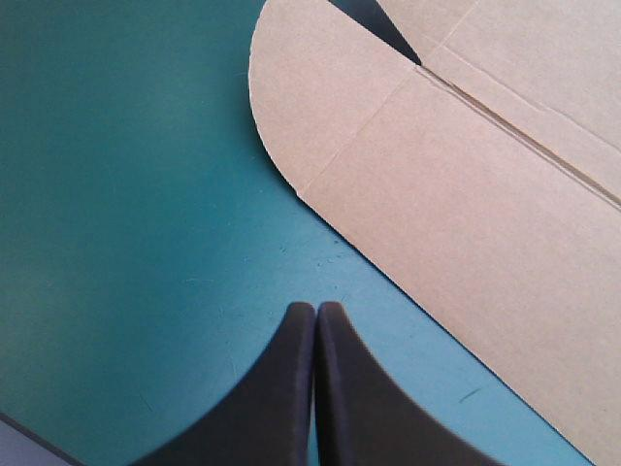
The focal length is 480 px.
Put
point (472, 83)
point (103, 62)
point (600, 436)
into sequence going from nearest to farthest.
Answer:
1. point (600, 436)
2. point (472, 83)
3. point (103, 62)

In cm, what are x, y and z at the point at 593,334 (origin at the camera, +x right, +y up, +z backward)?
(12.4, -5.4, -21.1)

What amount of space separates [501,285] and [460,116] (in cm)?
8.5

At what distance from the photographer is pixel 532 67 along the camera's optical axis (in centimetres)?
23.7

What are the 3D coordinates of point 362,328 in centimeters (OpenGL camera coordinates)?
(2.5, -5.6, -23.0)

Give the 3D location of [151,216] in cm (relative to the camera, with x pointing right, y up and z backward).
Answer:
(-8.4, -0.3, -25.7)

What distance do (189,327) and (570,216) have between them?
0.608ft

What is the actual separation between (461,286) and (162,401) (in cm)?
14.7

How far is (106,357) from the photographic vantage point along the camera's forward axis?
0.226 meters

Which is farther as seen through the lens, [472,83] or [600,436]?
[472,83]

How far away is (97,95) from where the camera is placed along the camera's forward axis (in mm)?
292

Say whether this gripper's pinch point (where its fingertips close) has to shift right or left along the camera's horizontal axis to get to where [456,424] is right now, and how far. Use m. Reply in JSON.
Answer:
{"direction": "right", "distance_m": 0.063}

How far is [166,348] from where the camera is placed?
8.96 inches

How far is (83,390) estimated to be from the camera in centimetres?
22.0

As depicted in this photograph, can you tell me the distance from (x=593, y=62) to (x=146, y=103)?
241mm

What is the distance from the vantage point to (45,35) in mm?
314

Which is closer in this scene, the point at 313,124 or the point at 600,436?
the point at 600,436

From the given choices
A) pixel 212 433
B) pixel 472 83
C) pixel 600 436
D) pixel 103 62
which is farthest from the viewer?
pixel 103 62

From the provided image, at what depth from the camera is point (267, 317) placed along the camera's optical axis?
0.765 ft

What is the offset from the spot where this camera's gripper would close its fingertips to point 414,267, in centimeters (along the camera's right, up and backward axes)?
(5.0, 0.4, -11.2)

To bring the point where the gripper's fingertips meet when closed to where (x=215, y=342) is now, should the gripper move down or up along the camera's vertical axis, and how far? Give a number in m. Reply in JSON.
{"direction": "down", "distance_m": 0.030}

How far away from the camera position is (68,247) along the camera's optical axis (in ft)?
0.822

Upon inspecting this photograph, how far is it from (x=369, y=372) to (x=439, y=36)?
212mm

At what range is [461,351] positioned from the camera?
0.223 m

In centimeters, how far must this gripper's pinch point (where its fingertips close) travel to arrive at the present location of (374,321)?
11.5

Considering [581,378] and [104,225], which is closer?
[581,378]

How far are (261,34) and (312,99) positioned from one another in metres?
0.048
